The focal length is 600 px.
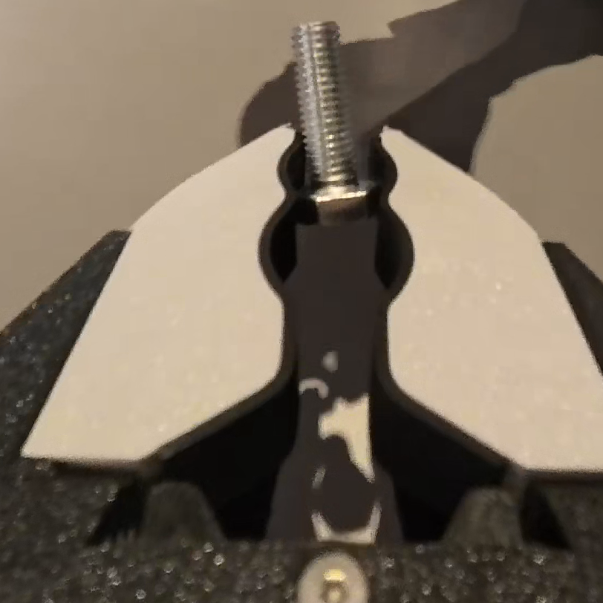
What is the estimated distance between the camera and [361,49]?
0.290 metres

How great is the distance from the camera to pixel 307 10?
30.8cm

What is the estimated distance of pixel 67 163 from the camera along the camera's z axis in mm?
263

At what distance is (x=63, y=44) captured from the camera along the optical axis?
0.995 feet

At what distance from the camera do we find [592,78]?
26.9 centimetres

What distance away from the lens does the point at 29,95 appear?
0.935ft
